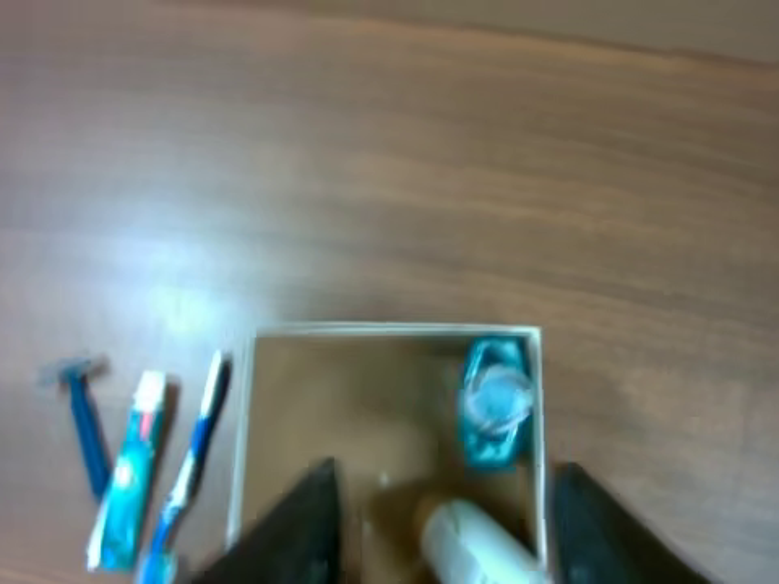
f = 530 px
Euclidean distance to the toothpaste tube at (112, 549) from fingertips (inches) ... 16.9
